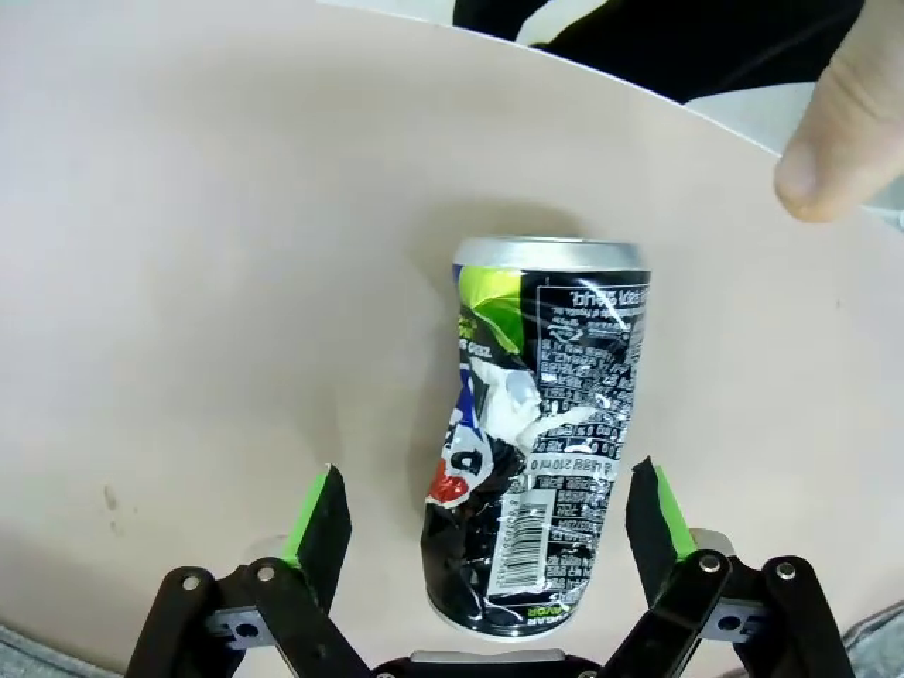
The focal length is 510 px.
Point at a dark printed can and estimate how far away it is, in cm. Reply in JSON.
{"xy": [551, 321], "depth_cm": 11.2}
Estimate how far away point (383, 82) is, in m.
0.129
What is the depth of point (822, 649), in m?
0.062
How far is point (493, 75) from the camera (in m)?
0.134
